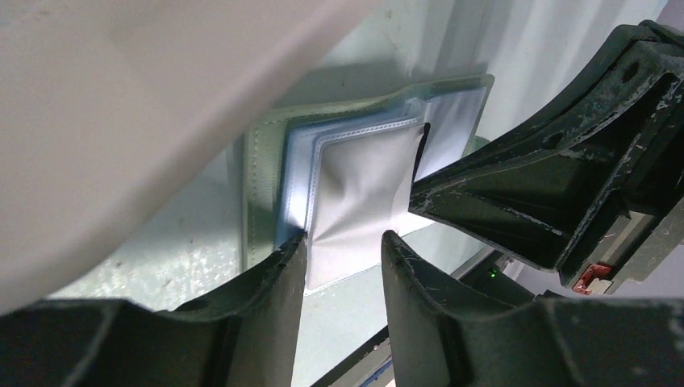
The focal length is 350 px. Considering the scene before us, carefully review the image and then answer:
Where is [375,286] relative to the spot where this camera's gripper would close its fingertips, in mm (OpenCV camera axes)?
(24, 47, 99)

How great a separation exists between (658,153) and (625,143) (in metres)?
0.010

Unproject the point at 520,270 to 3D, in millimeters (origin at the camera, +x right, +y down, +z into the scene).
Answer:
(236, 102, 462)

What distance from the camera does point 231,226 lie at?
12.7cm

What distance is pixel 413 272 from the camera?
96 millimetres

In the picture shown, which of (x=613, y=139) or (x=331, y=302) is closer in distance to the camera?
(x=613, y=139)

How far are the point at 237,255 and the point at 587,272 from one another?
146 mm

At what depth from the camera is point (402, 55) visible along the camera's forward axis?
0.472ft

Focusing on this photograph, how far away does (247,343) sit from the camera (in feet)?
0.204

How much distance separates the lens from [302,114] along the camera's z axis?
12.4cm

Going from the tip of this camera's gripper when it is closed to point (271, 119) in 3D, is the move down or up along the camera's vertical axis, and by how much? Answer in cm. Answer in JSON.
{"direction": "up", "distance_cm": 4.4}

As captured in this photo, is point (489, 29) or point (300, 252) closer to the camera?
point (300, 252)

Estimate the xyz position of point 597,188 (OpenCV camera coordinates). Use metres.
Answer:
(0.100, -0.002, 0.137)

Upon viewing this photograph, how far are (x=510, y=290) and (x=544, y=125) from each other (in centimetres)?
32.7

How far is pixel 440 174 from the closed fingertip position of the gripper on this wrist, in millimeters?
66

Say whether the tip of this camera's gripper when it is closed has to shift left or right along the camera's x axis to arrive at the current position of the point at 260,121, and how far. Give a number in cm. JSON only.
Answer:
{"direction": "left", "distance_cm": 2.6}

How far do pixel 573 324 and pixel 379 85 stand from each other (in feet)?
0.412

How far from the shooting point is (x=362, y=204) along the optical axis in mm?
162

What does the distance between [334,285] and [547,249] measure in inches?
4.47

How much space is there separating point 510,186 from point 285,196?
103 mm

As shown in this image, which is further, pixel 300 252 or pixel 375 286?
pixel 375 286

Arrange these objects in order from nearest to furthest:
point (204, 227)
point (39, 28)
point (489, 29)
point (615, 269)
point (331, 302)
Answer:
1. point (39, 28)
2. point (204, 227)
3. point (615, 269)
4. point (489, 29)
5. point (331, 302)

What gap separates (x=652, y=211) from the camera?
0.125 m

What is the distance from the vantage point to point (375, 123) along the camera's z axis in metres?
0.141

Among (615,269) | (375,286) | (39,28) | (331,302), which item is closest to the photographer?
(39,28)

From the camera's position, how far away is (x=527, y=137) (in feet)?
0.505

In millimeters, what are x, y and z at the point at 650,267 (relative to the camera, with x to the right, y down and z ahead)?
(120, 29, 134)
